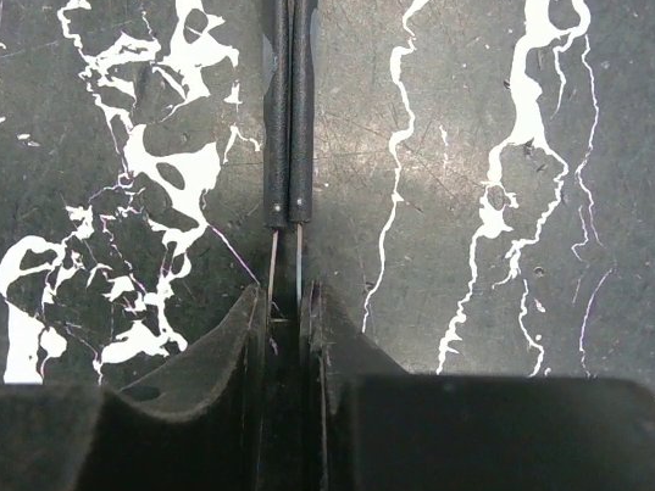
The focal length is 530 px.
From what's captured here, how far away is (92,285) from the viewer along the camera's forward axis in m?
0.150

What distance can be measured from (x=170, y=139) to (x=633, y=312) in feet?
0.478

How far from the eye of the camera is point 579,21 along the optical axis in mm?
153

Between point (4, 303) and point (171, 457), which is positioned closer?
point (171, 457)

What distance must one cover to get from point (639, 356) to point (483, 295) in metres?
0.052

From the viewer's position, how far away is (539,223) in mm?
156

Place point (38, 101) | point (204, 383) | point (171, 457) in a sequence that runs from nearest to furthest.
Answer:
point (171, 457) < point (204, 383) < point (38, 101)

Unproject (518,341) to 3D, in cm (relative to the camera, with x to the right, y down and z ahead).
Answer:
(5.7, 2.8, 15.8)

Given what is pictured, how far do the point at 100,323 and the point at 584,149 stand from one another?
0.150 m

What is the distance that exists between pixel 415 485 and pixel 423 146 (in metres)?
0.131

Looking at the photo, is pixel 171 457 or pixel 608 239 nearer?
pixel 171 457

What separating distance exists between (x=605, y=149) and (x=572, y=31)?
0.036 meters

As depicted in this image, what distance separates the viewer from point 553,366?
0.522 feet

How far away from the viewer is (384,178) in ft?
0.502

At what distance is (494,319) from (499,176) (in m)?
0.042

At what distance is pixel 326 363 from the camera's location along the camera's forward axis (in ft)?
0.290

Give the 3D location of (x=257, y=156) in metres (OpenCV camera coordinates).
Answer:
(-0.020, -0.025, 0.151)

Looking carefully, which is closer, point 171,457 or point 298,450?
point 171,457

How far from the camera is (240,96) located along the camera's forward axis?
149mm

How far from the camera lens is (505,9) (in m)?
0.151

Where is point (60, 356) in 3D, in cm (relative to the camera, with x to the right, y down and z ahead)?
(-7.7, 3.2, 15.1)

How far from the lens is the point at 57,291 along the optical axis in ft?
0.492

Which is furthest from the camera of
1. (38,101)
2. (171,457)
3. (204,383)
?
(38,101)
